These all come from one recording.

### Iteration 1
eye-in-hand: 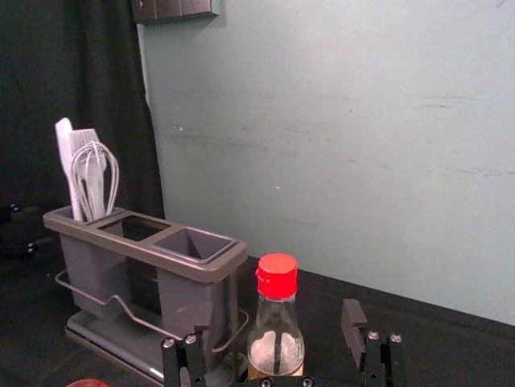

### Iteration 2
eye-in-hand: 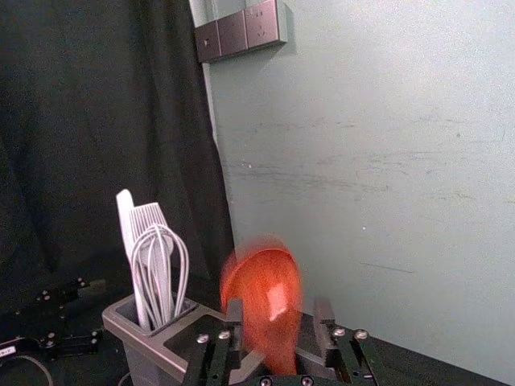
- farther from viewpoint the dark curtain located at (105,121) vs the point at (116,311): dark curtain located at (105,121)
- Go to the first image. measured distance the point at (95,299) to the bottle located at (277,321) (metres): 0.21
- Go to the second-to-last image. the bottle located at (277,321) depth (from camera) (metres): 0.24
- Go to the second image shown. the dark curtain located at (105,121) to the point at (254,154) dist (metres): 0.38
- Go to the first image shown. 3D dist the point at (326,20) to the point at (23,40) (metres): 0.70
